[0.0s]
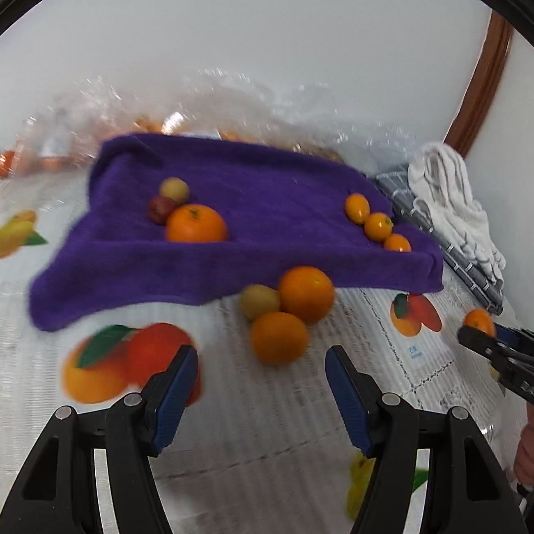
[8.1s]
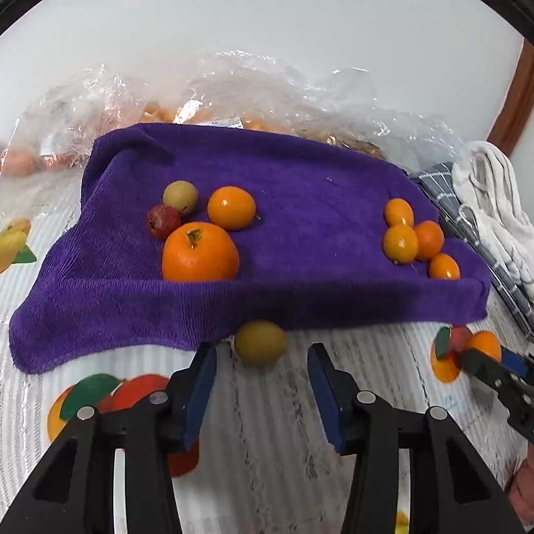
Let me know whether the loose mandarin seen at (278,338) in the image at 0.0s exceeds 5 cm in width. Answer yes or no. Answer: no
